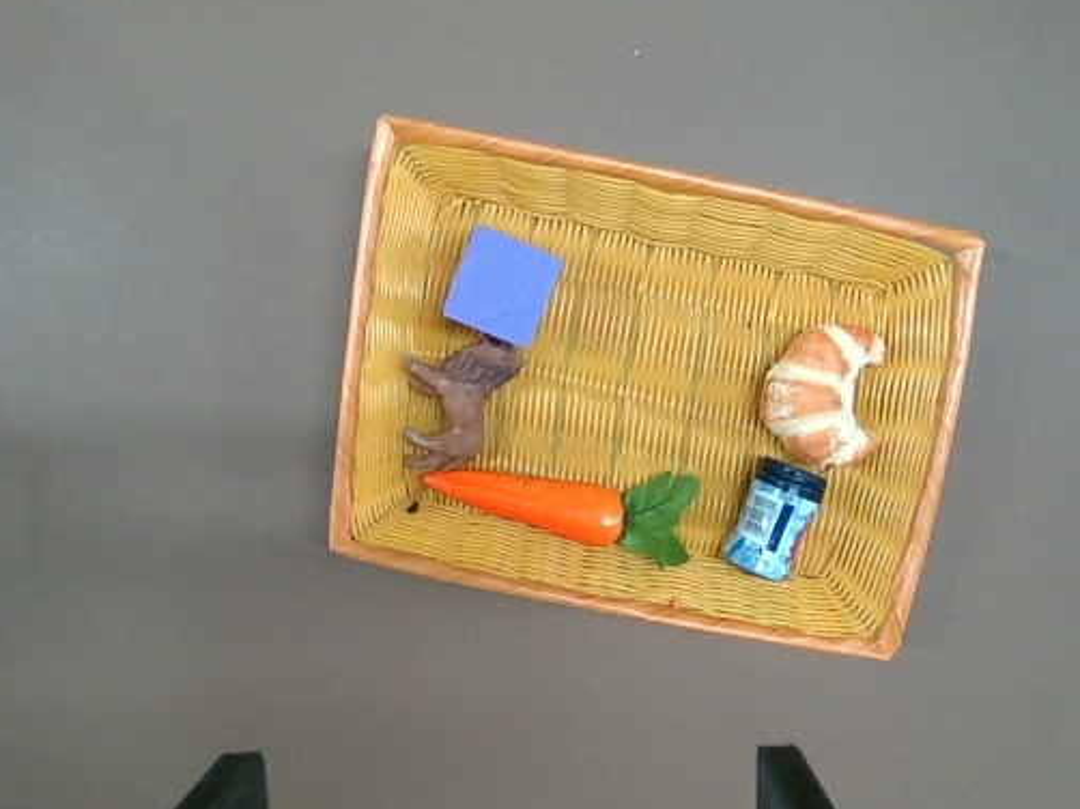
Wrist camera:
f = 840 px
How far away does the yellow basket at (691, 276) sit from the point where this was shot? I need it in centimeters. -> ~58.5 cm.
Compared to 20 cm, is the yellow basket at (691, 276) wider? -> Yes.
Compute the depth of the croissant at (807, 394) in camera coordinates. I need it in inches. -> ~21.8 in.
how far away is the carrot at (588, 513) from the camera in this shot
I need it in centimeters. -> ~58.1 cm.
